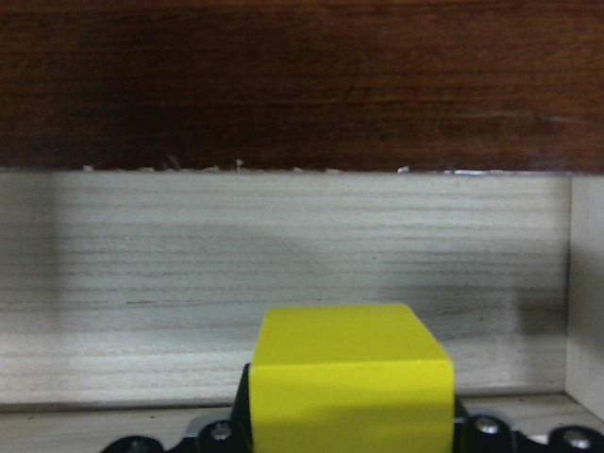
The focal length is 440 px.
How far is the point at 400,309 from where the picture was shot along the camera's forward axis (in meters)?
0.14

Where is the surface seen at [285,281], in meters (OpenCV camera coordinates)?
(-0.009, 0.026, 0.199)

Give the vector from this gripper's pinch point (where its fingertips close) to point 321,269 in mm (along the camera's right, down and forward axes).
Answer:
(-5, -38, 40)

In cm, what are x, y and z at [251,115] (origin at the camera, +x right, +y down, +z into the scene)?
(-1.5, -3.1, 12.3)

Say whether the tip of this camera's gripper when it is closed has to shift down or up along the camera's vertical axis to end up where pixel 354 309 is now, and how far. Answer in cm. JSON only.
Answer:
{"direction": "up", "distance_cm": 3.1}

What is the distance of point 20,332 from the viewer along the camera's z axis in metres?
0.20

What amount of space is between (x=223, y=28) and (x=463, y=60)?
0.223 ft

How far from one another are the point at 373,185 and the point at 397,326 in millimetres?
81

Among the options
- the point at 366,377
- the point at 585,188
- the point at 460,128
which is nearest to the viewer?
the point at 366,377

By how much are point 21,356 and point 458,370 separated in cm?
19.9

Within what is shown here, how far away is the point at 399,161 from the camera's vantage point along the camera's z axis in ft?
0.41

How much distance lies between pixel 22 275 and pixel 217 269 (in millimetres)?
86

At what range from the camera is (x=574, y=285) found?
20.2cm

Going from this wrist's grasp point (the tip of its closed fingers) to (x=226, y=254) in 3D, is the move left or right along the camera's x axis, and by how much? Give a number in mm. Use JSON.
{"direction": "left", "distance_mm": 47}

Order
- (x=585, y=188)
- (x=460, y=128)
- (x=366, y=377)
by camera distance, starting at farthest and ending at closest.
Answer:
(x=585, y=188) > (x=460, y=128) > (x=366, y=377)

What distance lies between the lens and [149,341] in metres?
0.20

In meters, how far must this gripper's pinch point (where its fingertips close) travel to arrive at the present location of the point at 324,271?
0.06

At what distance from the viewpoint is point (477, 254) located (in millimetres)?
202

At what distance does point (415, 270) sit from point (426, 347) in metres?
0.09

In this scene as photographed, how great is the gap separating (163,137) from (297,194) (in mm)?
81

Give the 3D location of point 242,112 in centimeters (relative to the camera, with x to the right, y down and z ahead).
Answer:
(-1.8, -3.2, 12.3)

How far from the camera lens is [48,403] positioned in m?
0.20

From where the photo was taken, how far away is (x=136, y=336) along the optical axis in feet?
0.65

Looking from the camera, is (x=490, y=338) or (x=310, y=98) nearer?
(x=310, y=98)

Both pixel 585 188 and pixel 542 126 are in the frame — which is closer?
pixel 542 126

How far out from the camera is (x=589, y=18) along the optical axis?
0.405ft

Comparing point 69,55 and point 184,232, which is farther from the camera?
point 184,232
